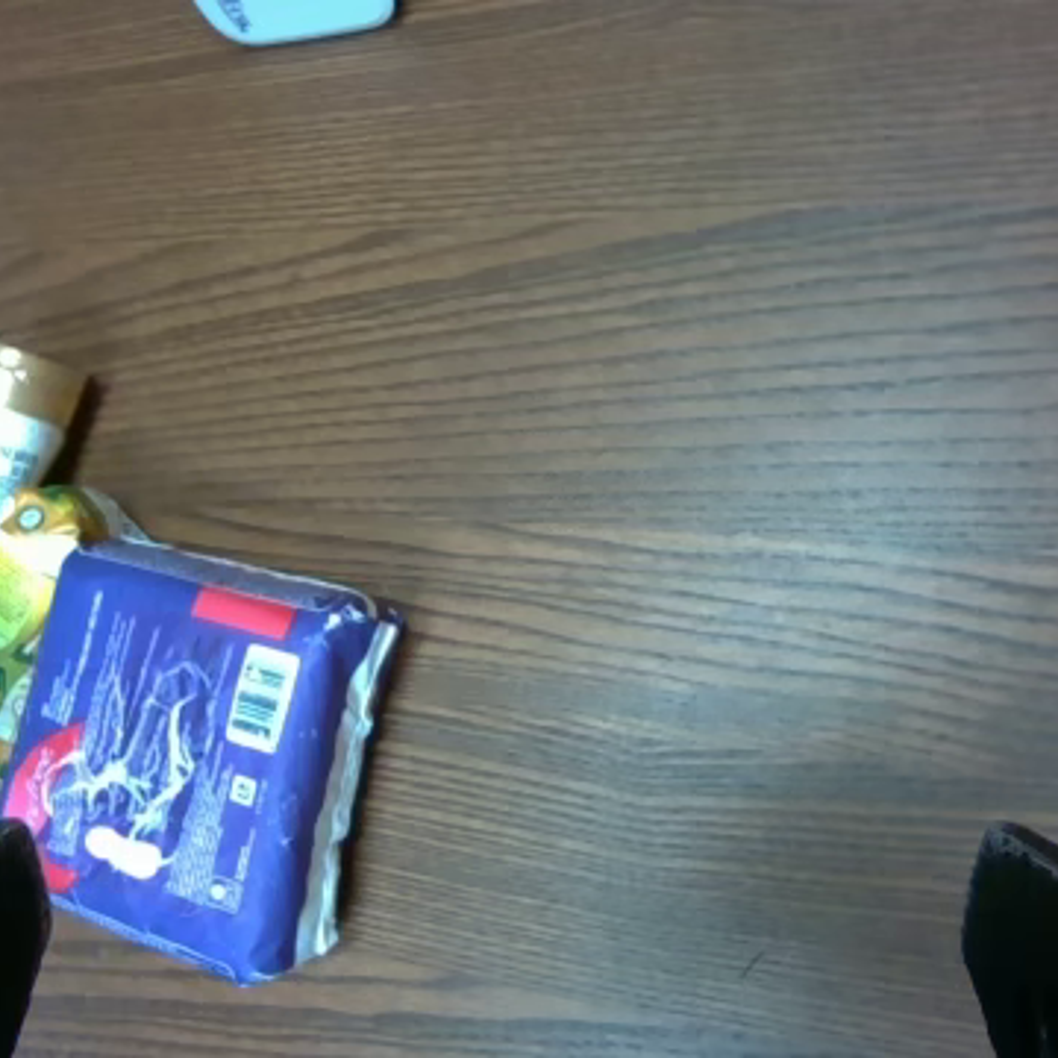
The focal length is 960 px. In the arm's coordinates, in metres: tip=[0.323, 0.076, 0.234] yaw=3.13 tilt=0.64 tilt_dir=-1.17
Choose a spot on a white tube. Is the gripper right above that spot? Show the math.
White tube: at (16, 395)
Spot straight below the gripper: (707, 732)
Error right in the image ≈ -0.273 m
Error up in the image ≈ 0.131 m
Image right, in the arm's axes = (cos(yaw), sin(yaw)) = (cos(3.13), sin(3.13)) = (-1.000, 0.012)
Image up, in the arm's axes = (-sin(yaw), cos(yaw)) = (-0.012, -1.000)
Move = error right · image right + error up · image up = -0.273 · (-1.000, 0.012) + 0.131 · (-0.012, -1.000) = (0.271, -0.134) m
Goal = tip + move = (0.323, 0.076) + (0.271, -0.134) = (0.594, -0.058) m
Distance to move = √(0.271² + (-0.134)²) = 0.302 m
Lined up (within 0.02 m)? 0.302 ≥ 0.02, so no
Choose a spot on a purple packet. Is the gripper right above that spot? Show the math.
Purple packet: at (210, 665)
Spot straight below the gripper: (707, 732)
Error right in the image ≈ -0.160 m
Error up in the image ≈ 0.021 m
Image right, in the arm's axes = (cos(yaw), sin(yaw)) = (cos(3.13), sin(3.13)) = (-1.000, 0.012)
Image up, in the arm's axes = (-sin(yaw), cos(yaw)) = (-0.012, -1.000)
Move = error right · image right + error up · image up = -0.160 · (-1.000, 0.012) + 0.021 · (-0.012, -1.000) = (0.160, -0.023) m
Goal = tip + move = (0.323, 0.076) + (0.160, -0.023) = (0.483, 0.053) m
Distance to move = √(0.160² + (-0.023)²) = 0.162 m
Lined up (within 0.02 m)? 0.162 ≥ 0.02, so no
